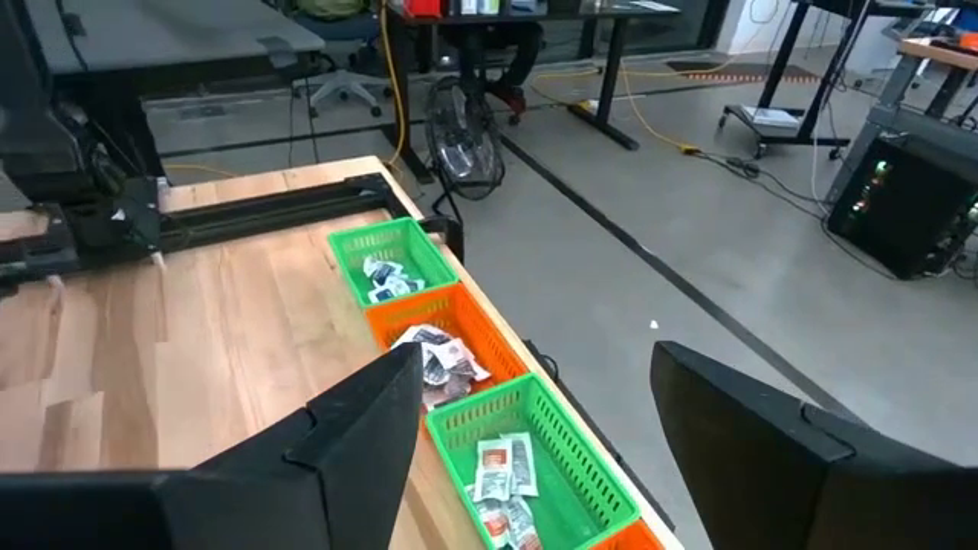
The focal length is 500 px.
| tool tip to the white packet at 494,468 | 35.5 centimetres |
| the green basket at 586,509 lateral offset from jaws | right: 6.2 centimetres |
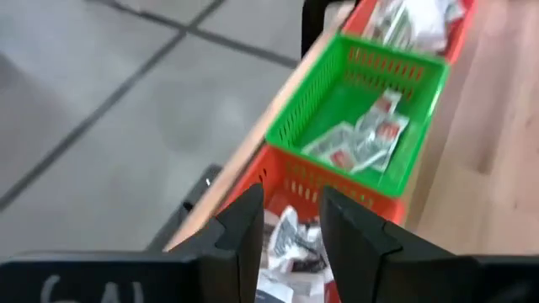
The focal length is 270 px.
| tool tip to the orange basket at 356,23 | 26.7 centimetres |
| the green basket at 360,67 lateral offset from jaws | right: 8.5 centimetres |
